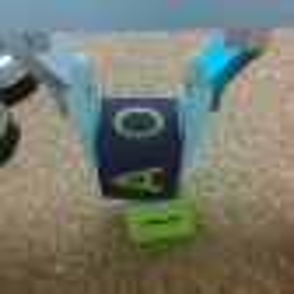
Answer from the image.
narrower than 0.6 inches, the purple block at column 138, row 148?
no
